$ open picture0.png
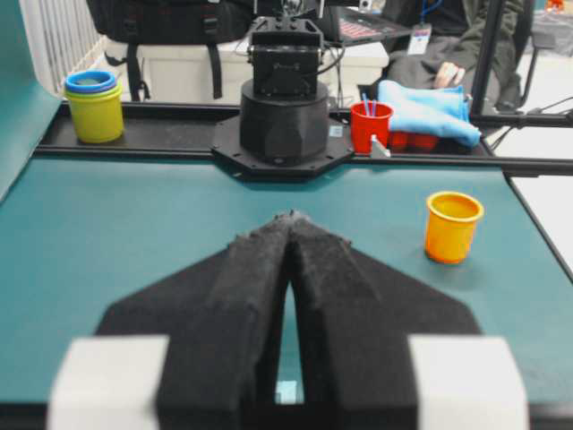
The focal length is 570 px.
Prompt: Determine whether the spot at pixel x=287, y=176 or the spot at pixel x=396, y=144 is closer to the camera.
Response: the spot at pixel x=287, y=176

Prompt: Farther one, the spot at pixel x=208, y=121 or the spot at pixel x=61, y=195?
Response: the spot at pixel x=208, y=121

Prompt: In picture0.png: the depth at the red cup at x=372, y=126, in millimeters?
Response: about 805 millimeters

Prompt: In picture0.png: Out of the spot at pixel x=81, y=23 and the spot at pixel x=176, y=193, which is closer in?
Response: the spot at pixel x=176, y=193

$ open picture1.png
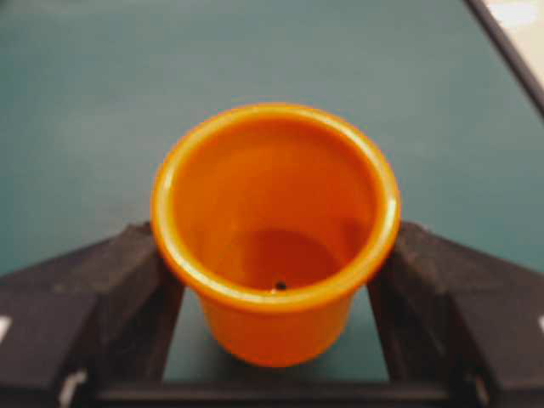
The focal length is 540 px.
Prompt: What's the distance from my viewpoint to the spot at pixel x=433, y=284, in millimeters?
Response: about 93 millimeters

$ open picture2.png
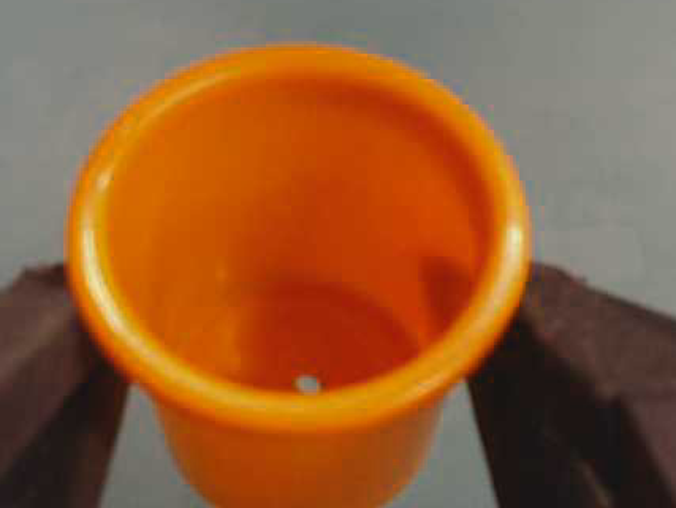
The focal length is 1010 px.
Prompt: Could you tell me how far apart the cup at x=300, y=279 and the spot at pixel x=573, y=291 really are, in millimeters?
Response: about 52 millimeters

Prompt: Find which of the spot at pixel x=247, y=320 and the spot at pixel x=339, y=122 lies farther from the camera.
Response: the spot at pixel x=247, y=320

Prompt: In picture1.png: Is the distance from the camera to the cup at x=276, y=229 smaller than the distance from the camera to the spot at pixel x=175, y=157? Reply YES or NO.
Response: NO

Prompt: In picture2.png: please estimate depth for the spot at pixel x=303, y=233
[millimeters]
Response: about 155 millimeters

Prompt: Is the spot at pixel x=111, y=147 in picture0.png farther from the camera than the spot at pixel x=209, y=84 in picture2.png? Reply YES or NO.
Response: YES

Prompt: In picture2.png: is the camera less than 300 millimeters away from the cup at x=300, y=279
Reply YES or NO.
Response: YES

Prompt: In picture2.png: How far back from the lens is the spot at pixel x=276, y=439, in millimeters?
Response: about 109 millimeters

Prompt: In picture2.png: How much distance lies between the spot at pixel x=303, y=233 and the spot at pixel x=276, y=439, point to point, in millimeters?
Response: about 52 millimeters

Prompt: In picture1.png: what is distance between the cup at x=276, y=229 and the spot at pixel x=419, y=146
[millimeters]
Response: about 83 millimeters

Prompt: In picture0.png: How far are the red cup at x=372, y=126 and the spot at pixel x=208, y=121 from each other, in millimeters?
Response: about 290 millimeters

